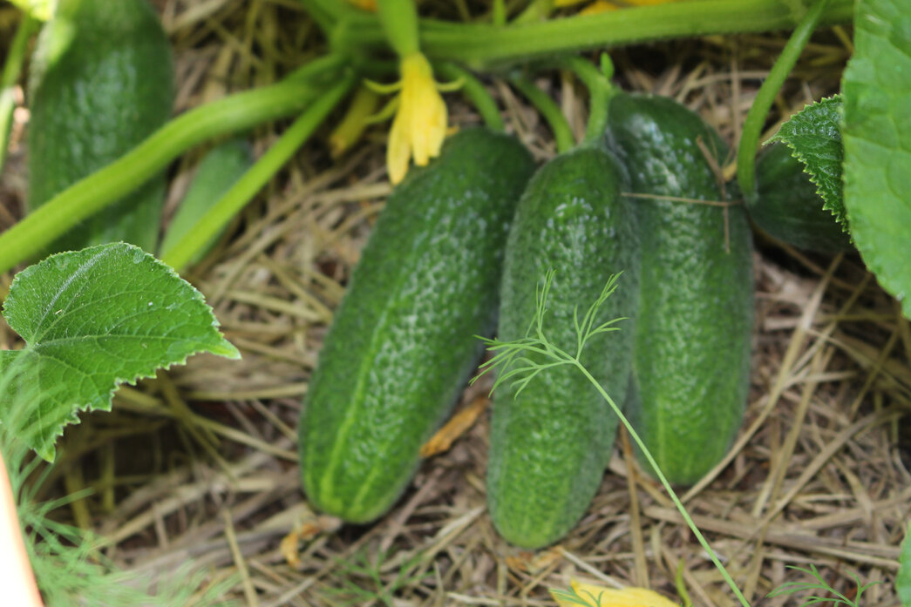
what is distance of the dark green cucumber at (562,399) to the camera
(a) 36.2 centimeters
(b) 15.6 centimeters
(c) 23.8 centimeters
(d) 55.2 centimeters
a
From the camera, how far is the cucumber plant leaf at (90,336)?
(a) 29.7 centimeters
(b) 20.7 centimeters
a
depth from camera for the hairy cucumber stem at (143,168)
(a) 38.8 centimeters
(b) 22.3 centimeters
a
